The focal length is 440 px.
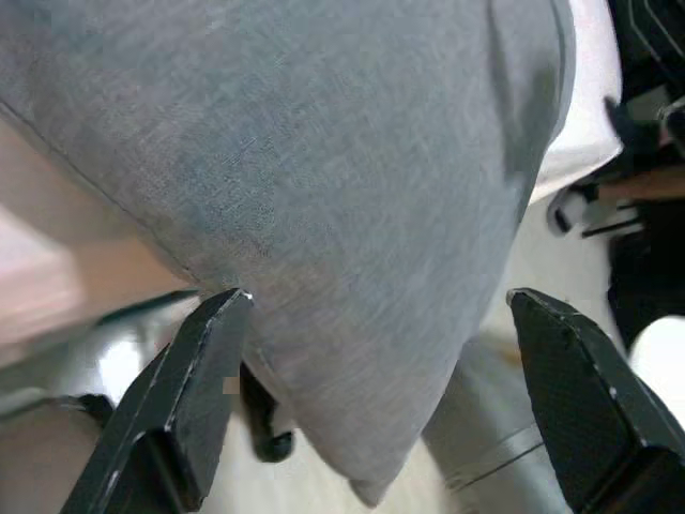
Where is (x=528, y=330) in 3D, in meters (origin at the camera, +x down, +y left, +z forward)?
(0.017, -0.042, 0.101)

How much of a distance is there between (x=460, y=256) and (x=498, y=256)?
0.119ft

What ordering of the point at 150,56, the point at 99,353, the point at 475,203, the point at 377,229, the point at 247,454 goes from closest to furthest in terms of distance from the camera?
the point at 150,56 < the point at 377,229 < the point at 475,203 < the point at 99,353 < the point at 247,454

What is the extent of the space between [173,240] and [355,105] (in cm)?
7.4

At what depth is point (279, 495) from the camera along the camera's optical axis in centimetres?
67.6

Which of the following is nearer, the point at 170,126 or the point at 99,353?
the point at 170,126

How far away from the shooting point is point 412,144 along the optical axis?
167mm

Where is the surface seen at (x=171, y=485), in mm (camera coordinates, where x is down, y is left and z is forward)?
(37, 28, 70)

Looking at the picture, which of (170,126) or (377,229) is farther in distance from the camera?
(377,229)

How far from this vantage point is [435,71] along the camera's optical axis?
0.568 ft

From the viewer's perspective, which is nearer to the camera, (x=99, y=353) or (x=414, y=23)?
(x=414, y=23)

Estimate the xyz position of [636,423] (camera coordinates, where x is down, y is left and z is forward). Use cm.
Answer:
(2.6, -4.4, 6.6)

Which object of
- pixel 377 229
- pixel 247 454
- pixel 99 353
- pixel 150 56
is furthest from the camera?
pixel 247 454

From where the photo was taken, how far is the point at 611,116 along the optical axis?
633 mm

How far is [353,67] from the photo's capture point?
0.483 ft

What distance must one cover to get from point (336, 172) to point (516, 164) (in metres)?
0.124

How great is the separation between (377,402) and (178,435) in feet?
0.466

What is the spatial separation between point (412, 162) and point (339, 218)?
40 mm

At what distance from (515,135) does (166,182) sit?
0.175 metres

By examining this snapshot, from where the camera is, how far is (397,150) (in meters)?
0.162

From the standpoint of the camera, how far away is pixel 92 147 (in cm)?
12.5

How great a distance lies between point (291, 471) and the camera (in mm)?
694

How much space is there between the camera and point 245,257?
0.138m
